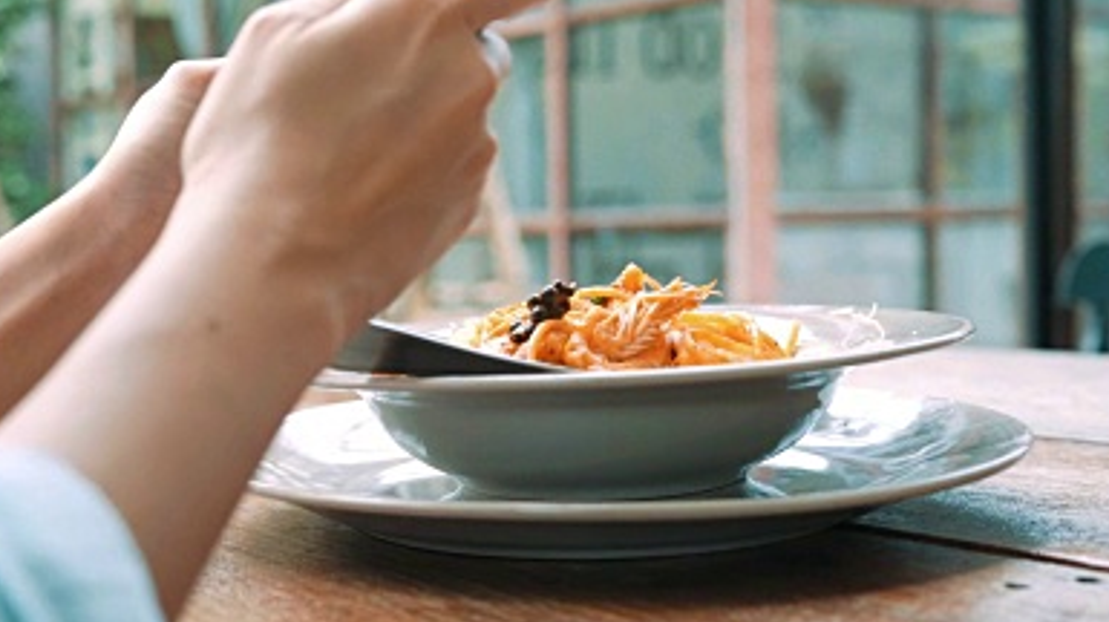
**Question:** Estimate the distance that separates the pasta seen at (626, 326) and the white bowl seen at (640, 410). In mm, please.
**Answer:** Approximately 100 millimeters.

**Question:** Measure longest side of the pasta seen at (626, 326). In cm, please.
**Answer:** Approximately 12.2 centimeters.

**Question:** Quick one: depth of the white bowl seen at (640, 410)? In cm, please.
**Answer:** Approximately 84.1 centimeters.

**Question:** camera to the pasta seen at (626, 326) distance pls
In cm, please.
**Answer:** Approximately 93.7 centimeters.

